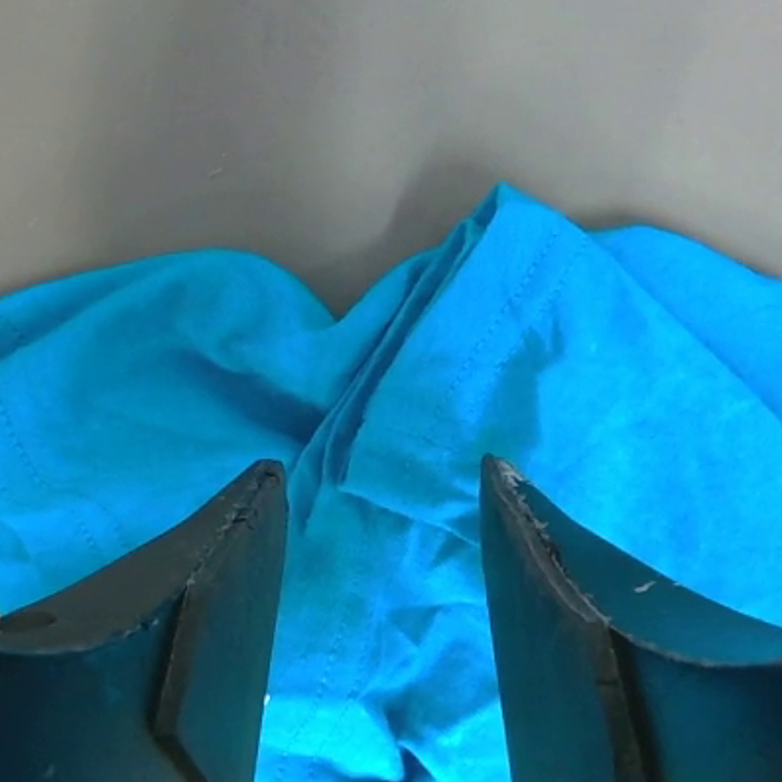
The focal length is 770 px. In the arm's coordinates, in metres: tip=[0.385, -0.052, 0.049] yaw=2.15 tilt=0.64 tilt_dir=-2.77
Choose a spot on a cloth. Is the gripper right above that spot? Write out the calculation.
Cloth: at (716, 422)
Spot straight below the gripper: (374, 466)
Offset right in the picture ≈ 0.078 m
Offset up in the picture ≈ 0.003 m
Picture right, in the arm's axes = (cos(yaw), sin(yaw)) = (cos(2.15), sin(2.15)) = (-0.547, 0.837)
Picture up, in the arm's axes = (-sin(yaw), cos(yaw)) = (-0.837, -0.547)
Move = offset right · picture right + offset up · picture up = 0.078 · (-0.547, 0.837) + 0.003 · (-0.837, -0.547) = (-0.045, 0.064) m
Target = tip + move = (0.385, -0.052) + (-0.045, 0.064) = (0.340, 0.012) m
Distance to move = √((-0.045)² + 0.064²) = 0.078 m
Lined up (within 0.02 m)? 0.078 ≥ 0.02, so no
